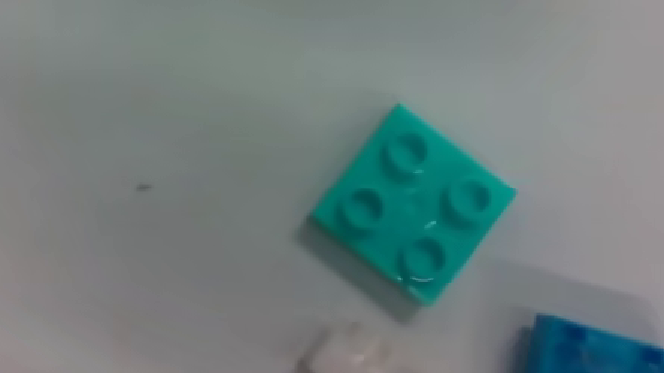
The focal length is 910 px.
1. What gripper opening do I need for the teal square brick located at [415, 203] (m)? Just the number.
0.030
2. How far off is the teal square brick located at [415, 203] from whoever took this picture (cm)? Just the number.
19.0
